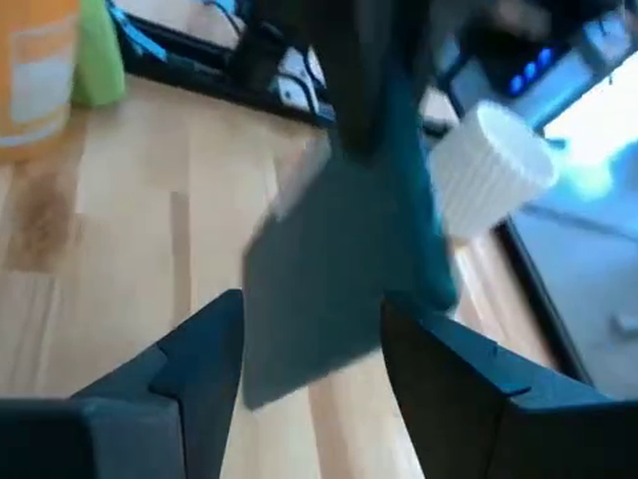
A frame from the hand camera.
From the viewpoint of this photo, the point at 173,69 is 425 mm away.
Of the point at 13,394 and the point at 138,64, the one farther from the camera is the point at 138,64.
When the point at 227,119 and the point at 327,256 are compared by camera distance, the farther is the point at 227,119.
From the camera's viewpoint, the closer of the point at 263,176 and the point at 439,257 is the point at 439,257.
